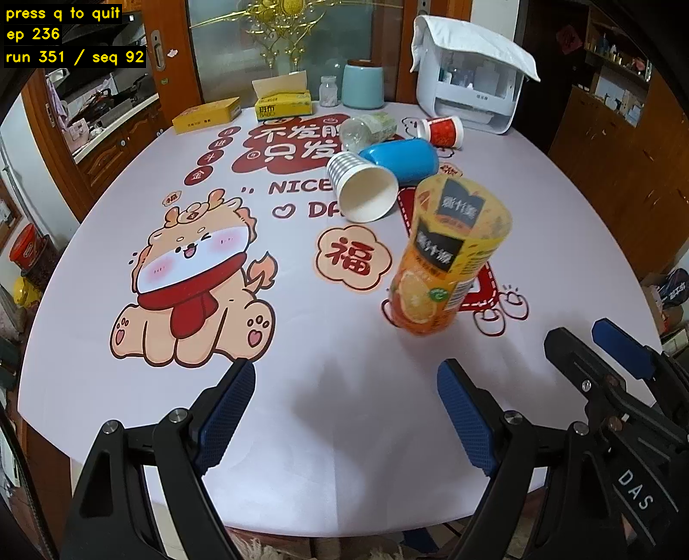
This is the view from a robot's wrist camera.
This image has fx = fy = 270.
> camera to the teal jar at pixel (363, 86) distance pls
Depth: 506 millimetres.
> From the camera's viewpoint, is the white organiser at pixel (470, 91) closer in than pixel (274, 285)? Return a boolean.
False
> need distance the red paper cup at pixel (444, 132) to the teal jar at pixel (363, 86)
Approximately 267 millimetres.
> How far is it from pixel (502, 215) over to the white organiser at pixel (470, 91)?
Approximately 551 millimetres.
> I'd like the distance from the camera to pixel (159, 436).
Looks like 57 millimetres.
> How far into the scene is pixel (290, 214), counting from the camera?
Pixel (290, 214) sits about 317 millimetres away.
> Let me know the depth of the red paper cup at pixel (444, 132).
405 millimetres from the camera.
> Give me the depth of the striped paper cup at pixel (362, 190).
Roughly 283 millimetres from the viewpoint.
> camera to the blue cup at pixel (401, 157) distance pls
Somewhere near 314 millimetres.
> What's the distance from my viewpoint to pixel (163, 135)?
Depth: 548 millimetres.
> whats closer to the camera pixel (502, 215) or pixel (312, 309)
That's pixel (502, 215).
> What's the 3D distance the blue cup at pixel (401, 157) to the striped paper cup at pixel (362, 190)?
Roughly 90 millimetres in a straight line.
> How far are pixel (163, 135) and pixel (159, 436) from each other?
Best guess: 851 millimetres.
